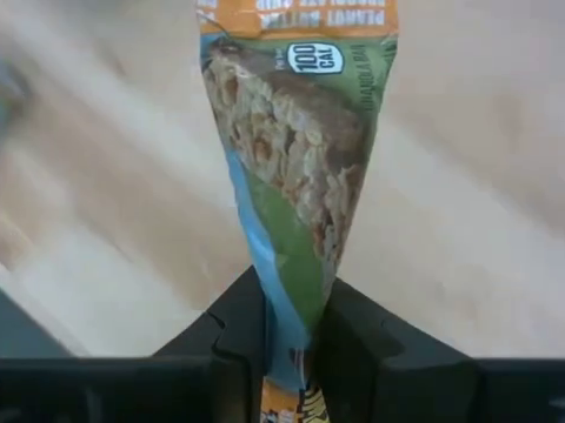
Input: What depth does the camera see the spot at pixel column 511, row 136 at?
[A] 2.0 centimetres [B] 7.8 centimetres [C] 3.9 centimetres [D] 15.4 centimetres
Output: D
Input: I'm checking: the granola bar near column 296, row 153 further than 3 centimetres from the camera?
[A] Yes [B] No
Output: A
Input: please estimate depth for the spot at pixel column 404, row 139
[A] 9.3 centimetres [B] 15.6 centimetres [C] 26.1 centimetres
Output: B
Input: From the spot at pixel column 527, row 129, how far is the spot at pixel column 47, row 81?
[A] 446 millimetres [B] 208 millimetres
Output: B
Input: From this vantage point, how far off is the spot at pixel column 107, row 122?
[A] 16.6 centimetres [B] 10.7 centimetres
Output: A
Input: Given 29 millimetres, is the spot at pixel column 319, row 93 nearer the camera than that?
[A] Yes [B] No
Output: B
